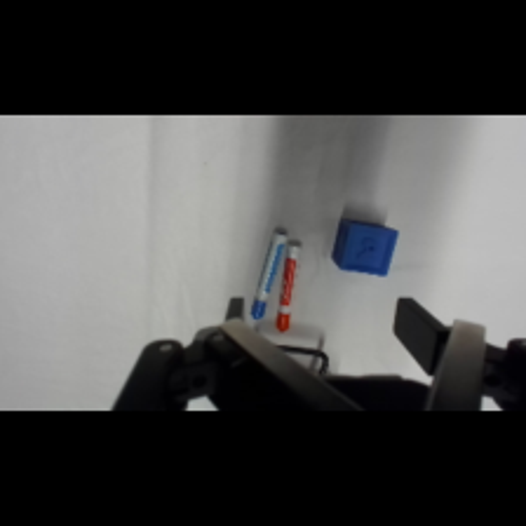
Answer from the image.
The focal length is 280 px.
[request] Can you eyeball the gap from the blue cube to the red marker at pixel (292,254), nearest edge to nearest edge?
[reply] 42 mm
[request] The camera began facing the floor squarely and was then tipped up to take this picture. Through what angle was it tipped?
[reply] 13 degrees
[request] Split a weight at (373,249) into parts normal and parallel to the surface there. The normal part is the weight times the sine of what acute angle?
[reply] 89 degrees
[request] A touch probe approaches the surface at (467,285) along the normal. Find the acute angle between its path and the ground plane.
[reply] 90 degrees
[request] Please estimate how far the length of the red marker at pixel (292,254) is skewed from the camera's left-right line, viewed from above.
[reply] 84 degrees
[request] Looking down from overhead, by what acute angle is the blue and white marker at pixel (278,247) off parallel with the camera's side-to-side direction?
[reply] 74 degrees
